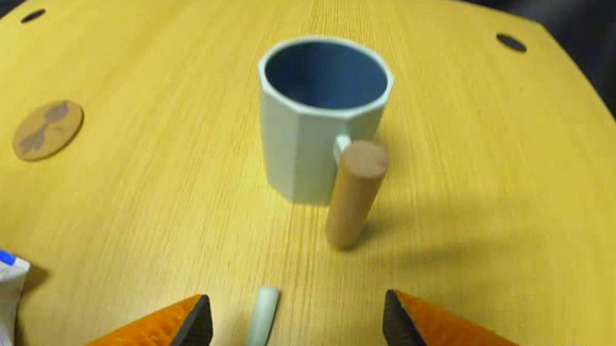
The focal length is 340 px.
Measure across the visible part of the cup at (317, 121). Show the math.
Actual size ~ 6.6 cm
Opposite edges: (261, 121), (378, 121)
Apparent size = 378 - 261 = 117 px
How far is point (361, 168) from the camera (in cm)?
15.0
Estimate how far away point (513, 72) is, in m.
0.388
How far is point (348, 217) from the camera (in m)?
0.180
